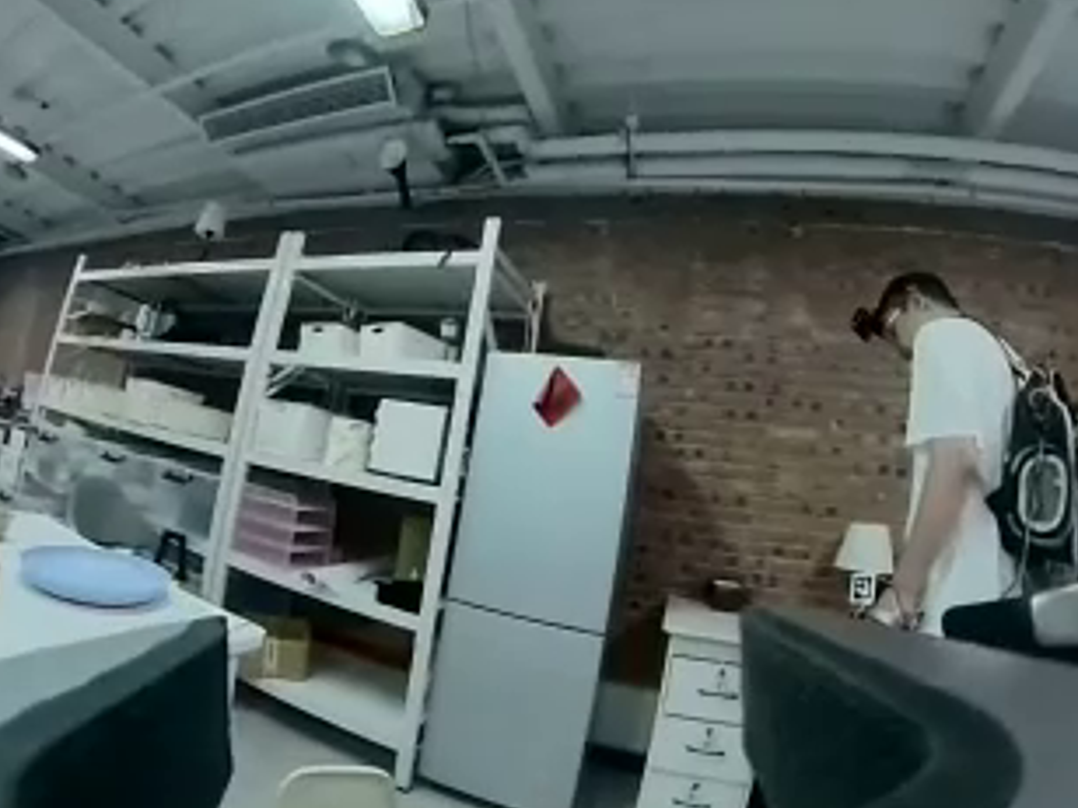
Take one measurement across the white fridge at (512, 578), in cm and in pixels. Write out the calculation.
Real size ≈ 51.9 cm
Endpoints: (452, 568), (615, 595)
Size in the image = √((615 − 452)² + (595 − 568)²) = 165 px
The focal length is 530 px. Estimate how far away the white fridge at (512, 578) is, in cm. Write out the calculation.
Depth = focal length × real size / size in the image = 530 × 51.9 / 165 = 166.7 cm
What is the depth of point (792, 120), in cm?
221.2
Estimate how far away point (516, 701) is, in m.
1.476
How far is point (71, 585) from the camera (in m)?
0.636
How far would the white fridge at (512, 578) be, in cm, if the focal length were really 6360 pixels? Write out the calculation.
Depth = focal length × real size / size in the image = 6360 × 51.9 / 165 = 2000.5 cm
